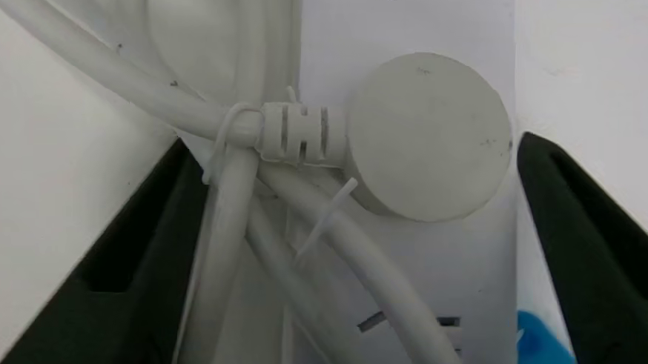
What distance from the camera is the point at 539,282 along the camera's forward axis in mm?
138

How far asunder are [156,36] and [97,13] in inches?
0.66

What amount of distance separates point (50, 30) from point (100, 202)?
48 mm

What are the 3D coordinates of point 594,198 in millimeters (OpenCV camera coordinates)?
(52, 3, 92)

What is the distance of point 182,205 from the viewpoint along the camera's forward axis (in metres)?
0.09

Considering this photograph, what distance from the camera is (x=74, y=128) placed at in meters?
0.12

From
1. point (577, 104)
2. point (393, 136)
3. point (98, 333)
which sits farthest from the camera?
point (577, 104)

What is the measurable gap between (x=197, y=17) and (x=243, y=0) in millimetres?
18

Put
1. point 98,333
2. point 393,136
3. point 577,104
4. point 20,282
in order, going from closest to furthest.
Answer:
1. point 98,333
2. point 393,136
3. point 20,282
4. point 577,104

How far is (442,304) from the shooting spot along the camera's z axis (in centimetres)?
9.7

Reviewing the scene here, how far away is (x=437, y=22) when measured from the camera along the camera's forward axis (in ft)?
0.33

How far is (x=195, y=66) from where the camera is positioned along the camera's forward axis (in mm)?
134

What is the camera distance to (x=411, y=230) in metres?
0.10

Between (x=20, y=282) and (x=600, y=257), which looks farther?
(x=20, y=282)

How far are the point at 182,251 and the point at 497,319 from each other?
0.06 m

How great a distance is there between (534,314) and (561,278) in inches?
2.05

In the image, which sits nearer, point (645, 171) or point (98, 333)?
point (98, 333)

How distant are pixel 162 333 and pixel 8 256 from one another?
0.07 metres

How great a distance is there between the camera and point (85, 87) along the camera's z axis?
4.94 inches

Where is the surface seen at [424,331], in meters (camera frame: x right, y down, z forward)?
(0.018, 0.026, 0.086)

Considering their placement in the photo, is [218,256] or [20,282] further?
[20,282]

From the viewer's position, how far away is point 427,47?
3.95 inches

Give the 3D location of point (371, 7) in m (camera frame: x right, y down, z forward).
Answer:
(0.010, -0.037, 0.101)
